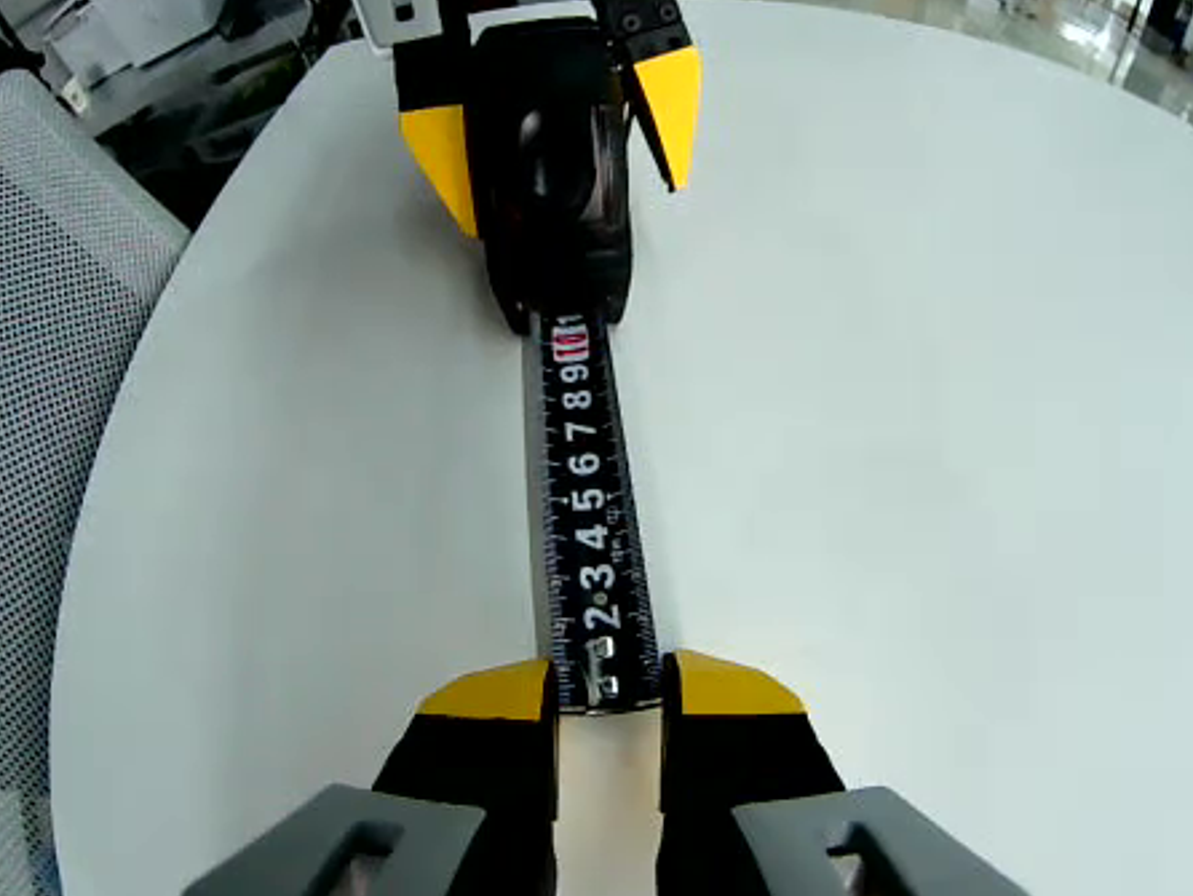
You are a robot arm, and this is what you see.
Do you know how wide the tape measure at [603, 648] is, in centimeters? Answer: 2.2 cm
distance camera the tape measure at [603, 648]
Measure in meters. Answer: 0.110 m
